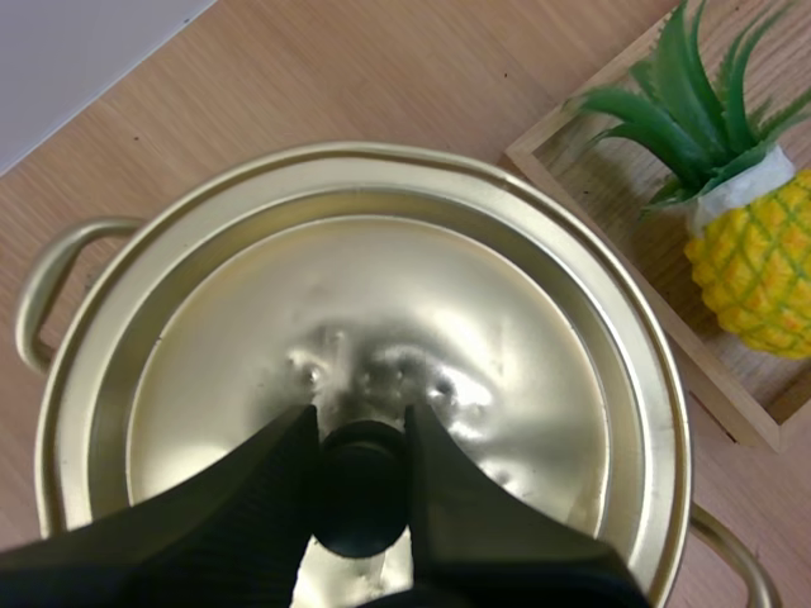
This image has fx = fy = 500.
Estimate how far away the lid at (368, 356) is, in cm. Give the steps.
Physical size ≈ 16.1 cm
Edge pixels: (73, 322), (680, 392)
Apparent size = √((680 − 73)² + (392 − 322)²) = 611 px
Distance from the camera = focal length × physical size / apparent size = 500 × 16.1 / 611 = 13.2 cm
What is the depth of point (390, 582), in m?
0.129
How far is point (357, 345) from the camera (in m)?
0.140
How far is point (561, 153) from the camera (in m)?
0.216
